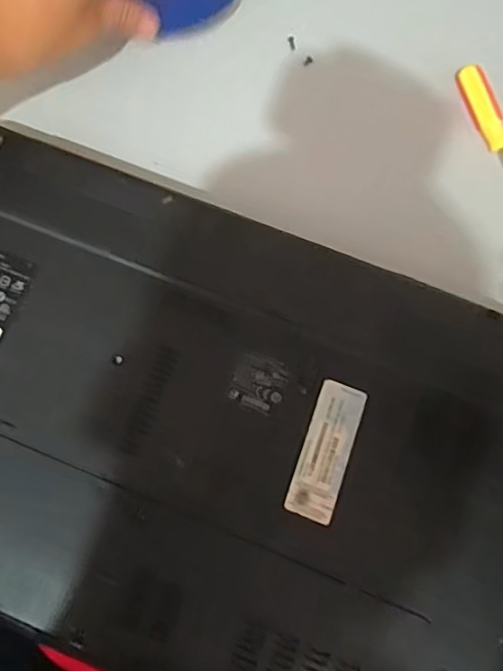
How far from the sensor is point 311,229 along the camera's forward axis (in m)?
0.363

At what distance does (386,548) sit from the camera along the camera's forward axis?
11.51 inches

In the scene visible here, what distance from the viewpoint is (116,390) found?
0.930 ft

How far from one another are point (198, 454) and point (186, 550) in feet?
0.151

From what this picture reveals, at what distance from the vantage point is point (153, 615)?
26.2 cm

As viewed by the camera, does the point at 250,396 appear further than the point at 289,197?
No

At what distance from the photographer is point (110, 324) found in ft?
0.966

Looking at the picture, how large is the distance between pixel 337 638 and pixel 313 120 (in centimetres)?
30.5

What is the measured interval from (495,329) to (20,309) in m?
0.255

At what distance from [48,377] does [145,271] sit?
7.8cm

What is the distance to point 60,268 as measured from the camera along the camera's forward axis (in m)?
0.294

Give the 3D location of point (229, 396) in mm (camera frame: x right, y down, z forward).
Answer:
(-14, 31, 292)

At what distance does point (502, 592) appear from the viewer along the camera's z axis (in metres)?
0.294

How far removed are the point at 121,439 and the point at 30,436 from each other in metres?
0.046

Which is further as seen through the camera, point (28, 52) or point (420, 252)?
point (420, 252)

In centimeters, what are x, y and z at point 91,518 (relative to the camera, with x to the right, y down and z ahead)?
(-8.0, 8.9, 26.8)

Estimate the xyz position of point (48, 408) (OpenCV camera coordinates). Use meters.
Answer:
(-0.105, 0.037, 0.275)

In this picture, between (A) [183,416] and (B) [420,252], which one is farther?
(B) [420,252]

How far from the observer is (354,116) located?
38.6 centimetres

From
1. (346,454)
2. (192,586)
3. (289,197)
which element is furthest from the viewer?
(289,197)

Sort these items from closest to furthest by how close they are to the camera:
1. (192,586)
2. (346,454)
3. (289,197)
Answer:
(192,586) < (346,454) < (289,197)

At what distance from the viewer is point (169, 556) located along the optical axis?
0.885 feet

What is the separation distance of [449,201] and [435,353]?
113 mm
